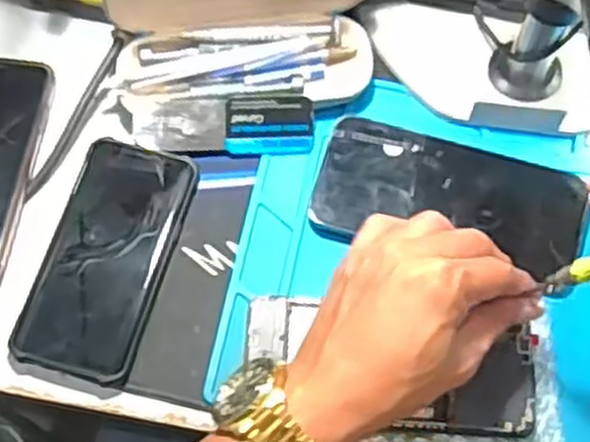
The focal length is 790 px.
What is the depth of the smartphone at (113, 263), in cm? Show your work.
Opposite edges: (142, 149), (61, 374)
True size parallel to the image plane ≈ 14.5 cm
Size in the image = √((142 - 61)² + (374 - 149)²) = 239 px
Depth = focal length × true size / size in the image = 790 × 14.5 / 239 = 47.9 cm
